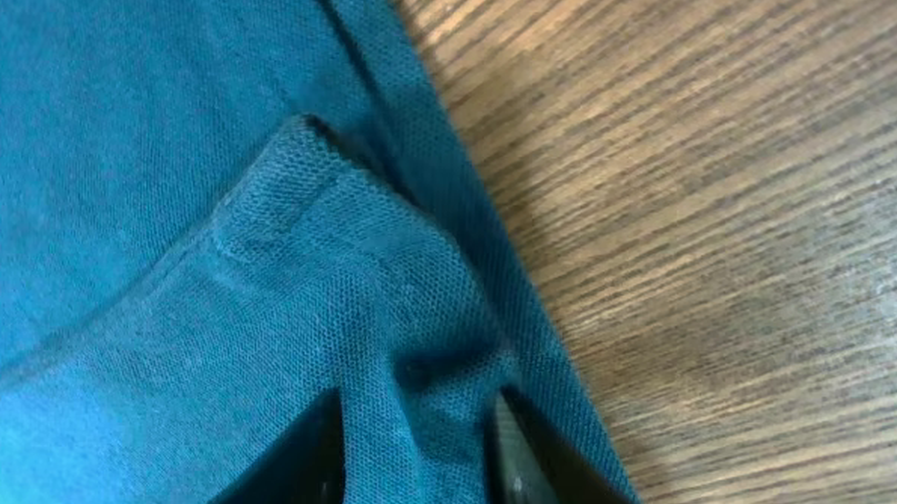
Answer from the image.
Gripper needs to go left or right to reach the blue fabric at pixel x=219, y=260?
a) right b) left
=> b
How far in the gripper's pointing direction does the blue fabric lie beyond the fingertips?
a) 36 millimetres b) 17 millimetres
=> a
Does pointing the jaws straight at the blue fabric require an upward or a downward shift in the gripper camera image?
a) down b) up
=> b
